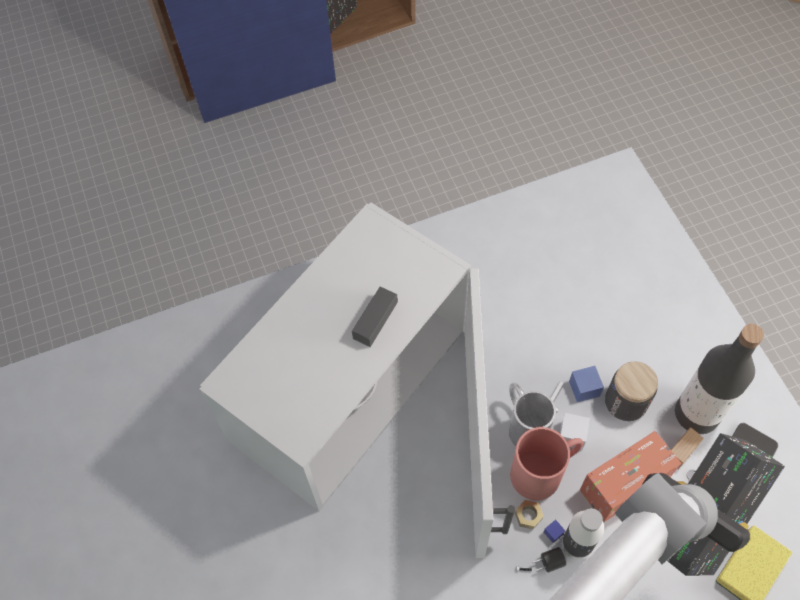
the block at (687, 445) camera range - 4.9 feet
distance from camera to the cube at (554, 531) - 4.8 feet
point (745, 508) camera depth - 3.8 feet
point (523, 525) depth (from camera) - 4.8 feet
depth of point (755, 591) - 4.6 feet
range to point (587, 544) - 4.5 feet
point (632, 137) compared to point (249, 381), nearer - Point (249, 381)
